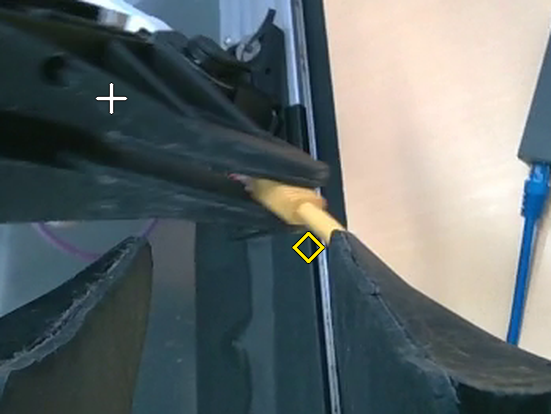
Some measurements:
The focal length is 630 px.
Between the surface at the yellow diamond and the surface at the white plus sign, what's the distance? roughly 13.5 in
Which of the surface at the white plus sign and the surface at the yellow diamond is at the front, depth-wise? the surface at the white plus sign
